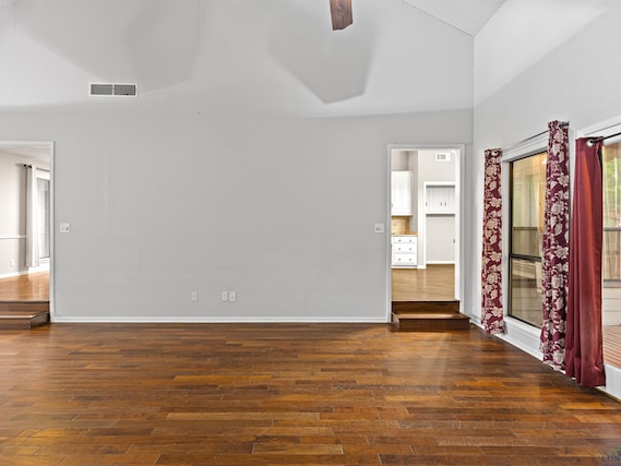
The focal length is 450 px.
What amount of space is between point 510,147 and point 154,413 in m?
4.38

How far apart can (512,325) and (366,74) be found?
140 inches

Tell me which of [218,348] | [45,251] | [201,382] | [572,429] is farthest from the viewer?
[45,251]

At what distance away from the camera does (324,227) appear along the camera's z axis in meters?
5.91

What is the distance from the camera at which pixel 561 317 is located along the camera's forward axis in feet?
12.7

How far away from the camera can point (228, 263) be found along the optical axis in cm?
590

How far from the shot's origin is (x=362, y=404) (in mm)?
3175

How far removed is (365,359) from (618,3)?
346cm

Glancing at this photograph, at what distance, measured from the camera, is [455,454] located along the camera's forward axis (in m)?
2.48

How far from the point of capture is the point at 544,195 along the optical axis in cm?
469

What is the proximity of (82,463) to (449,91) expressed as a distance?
563 centimetres

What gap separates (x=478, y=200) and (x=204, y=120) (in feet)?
12.1

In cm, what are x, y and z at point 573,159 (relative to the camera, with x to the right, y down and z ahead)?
(223, -62, 388)

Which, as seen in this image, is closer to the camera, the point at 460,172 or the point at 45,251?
the point at 460,172

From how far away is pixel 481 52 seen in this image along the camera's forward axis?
574cm

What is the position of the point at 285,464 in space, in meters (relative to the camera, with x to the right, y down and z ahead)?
(-0.13, 1.22, 2.38)

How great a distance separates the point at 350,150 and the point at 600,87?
116 inches

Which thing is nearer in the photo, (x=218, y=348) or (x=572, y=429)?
(x=572, y=429)

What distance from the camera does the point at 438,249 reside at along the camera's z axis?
10878 millimetres

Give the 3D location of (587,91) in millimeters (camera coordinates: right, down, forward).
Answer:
(2220, -1137, 3658)

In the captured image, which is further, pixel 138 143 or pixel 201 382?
pixel 138 143

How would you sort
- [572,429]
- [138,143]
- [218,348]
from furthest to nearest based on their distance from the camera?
[138,143] → [218,348] → [572,429]

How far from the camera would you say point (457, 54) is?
19.6 ft
